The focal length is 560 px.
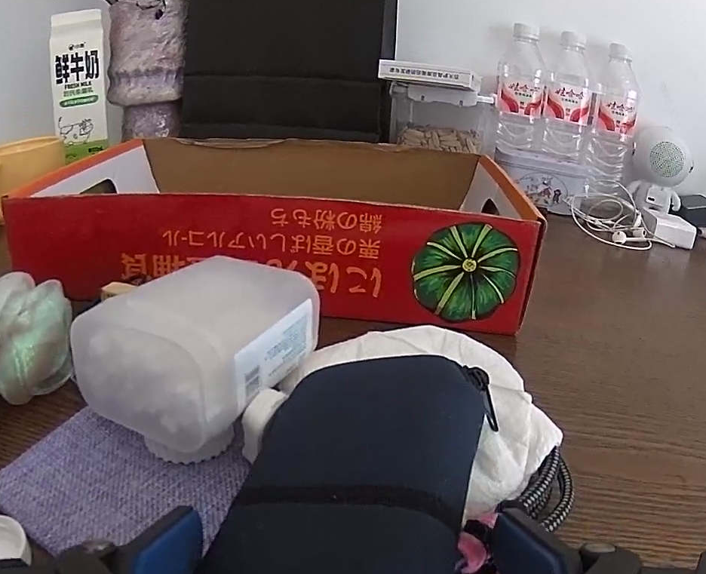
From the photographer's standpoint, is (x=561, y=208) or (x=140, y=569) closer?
(x=140, y=569)

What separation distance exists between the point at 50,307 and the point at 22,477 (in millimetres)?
85

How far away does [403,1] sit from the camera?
679 millimetres

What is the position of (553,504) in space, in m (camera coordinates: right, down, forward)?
(0.072, 0.075, 0.180)

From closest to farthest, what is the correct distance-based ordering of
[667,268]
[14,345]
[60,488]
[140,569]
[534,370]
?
[140,569]
[60,488]
[14,345]
[534,370]
[667,268]

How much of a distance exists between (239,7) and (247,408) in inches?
23.33

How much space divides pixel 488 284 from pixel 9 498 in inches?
10.00

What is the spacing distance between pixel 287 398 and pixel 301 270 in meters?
0.132

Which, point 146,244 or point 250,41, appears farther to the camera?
point 250,41

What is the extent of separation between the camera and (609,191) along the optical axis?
26.47 inches

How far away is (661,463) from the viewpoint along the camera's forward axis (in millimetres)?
216

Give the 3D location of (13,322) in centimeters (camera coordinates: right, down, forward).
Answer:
(-15.0, 1.0, 21.7)

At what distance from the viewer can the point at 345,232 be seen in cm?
29.7

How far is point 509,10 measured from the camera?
2.154ft

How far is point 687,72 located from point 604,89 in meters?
0.140

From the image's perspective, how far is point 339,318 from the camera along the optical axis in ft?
1.050

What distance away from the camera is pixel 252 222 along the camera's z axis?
29.8cm

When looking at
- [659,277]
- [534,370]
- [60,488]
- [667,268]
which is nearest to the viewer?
[60,488]

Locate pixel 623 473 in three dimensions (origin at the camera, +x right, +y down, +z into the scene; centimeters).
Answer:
(11.6, 7.5, 21.0)

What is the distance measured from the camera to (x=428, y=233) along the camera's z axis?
11.58 inches

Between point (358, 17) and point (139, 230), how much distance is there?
1.385 ft

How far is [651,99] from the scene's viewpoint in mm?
655

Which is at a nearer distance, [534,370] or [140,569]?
[140,569]
